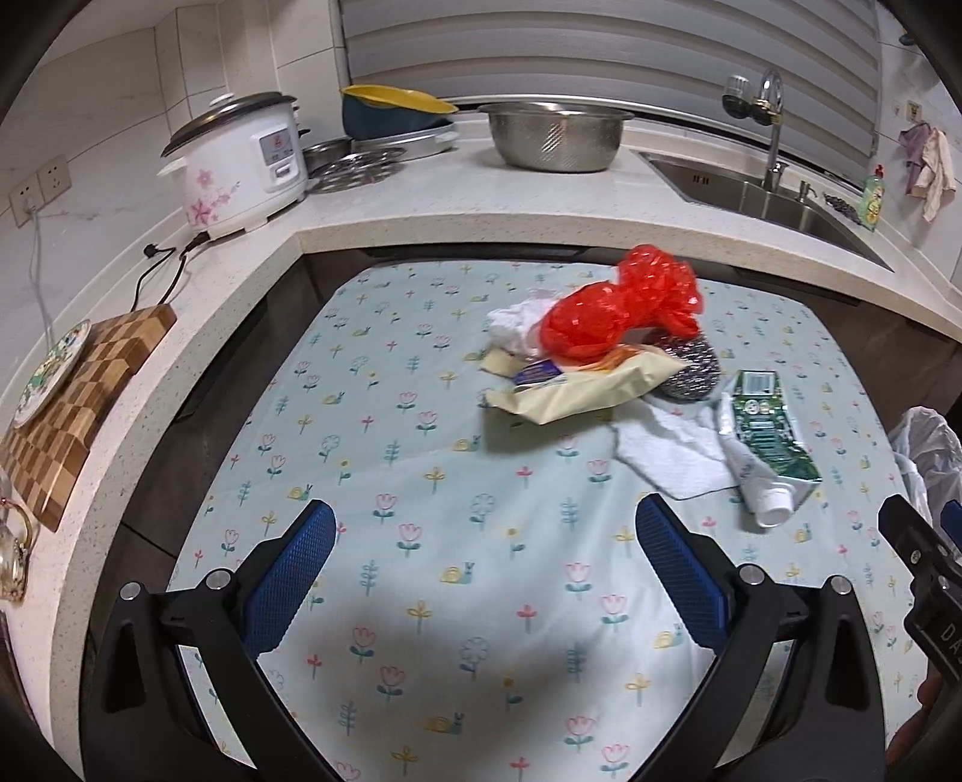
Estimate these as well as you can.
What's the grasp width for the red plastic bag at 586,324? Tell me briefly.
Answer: Edge to edge, the red plastic bag at 586,324 spans 1.9 inches.
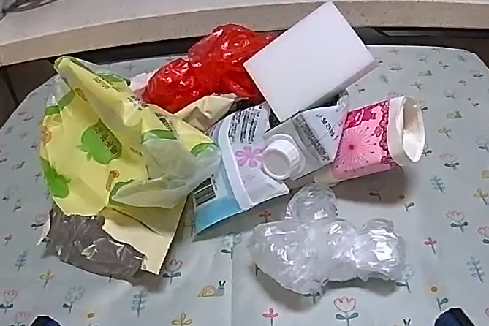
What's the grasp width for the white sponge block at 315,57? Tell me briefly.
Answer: Edge to edge, the white sponge block at 315,57 spans 3.9 inches.
